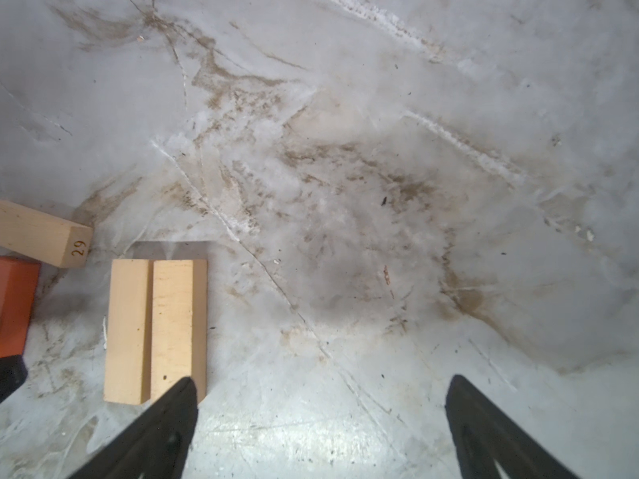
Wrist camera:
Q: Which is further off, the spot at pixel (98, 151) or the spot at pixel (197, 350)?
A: Comparing the spot at pixel (197, 350) and the spot at pixel (98, 151), the more distant object is the spot at pixel (98, 151).
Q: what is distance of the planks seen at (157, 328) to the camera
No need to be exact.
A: The planks seen at (157, 328) have a depth from the camera of 151 mm.
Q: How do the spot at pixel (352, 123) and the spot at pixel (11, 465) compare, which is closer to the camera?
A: Between the spot at pixel (352, 123) and the spot at pixel (11, 465), the one that comes first in depth is the spot at pixel (352, 123).
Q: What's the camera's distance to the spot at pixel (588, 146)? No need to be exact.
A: Judging by eye, the spot at pixel (588, 146) is 132 mm from the camera.
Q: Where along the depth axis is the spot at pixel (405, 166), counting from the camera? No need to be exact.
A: Relative to the camera, the spot at pixel (405, 166) sits at a depth of 147 mm.
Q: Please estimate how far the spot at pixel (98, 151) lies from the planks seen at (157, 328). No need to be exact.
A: The real-world distance between the spot at pixel (98, 151) and the planks seen at (157, 328) is approximately 122 mm.
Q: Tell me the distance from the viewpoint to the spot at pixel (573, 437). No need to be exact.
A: The spot at pixel (573, 437) sits 126 mm from the camera.
